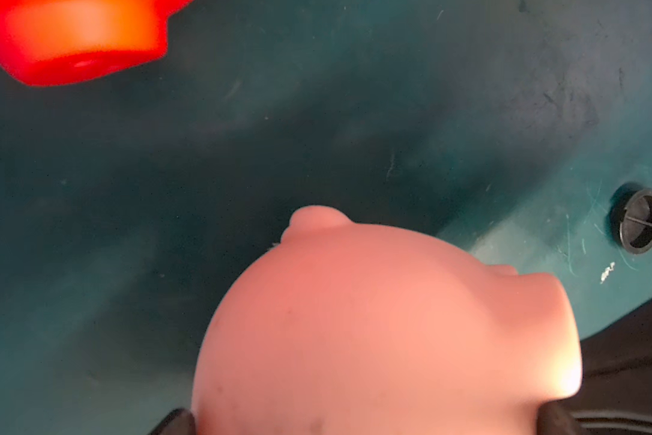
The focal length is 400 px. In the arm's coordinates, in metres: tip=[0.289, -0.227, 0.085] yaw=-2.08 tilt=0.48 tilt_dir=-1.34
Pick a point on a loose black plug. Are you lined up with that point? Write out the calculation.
Loose black plug: pixel (638, 220)
Going straight down, the gripper lands at: (365, 393)
Error right in the image ≈ 0.184 m
Error up in the image ≈ 0.003 m
Image right, in the arm's axes = (cos(yaw), sin(yaw)) = (cos(-2.08), sin(-2.08)) = (-0.487, -0.873)
Image up, in the arm's axes = (-sin(yaw), cos(yaw)) = (0.873, -0.487)
Move = error right × image right + error up × image up = 0.184 × (-0.487, -0.873) + 0.003 × (0.873, -0.487) = (-0.087, -0.162) m
New position = tip + move = (0.289, -0.227) + (-0.087, -0.162) = (0.202, -0.389) m
Distance to move = √((-0.087)² + (-0.162)²) = 0.184 m
Lined up (within 0.02 m)? 0.184 ≥ 0.02, so no
